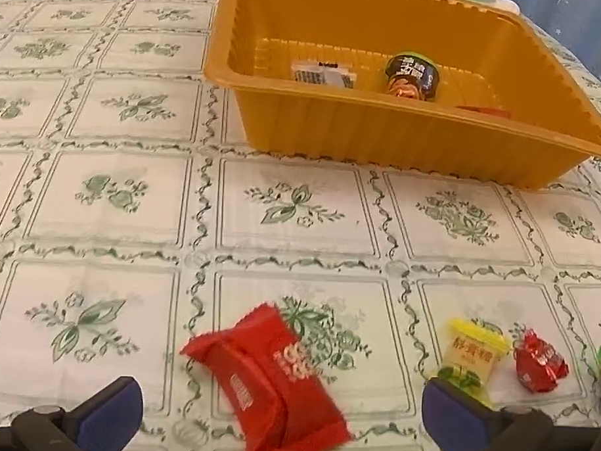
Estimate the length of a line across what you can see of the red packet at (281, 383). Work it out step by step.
Actual span ≈ 3.2 cm
Edge pixels: (234, 410), (312, 366)
Span in the image = √((312 - 234)² + (410 - 366)²) = 90 px
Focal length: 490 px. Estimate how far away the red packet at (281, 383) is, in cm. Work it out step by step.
Distance = focal length · actual span / span in the image = 490 · 3.2 / 90 = 17.4 cm
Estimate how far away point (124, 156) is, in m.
0.270
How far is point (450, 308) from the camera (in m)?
0.232
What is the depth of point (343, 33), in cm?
38.5
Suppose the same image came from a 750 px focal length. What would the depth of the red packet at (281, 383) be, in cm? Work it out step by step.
Distance = focal length · actual span / span in the image = 750 · 3.2 / 90 = 26.7 cm
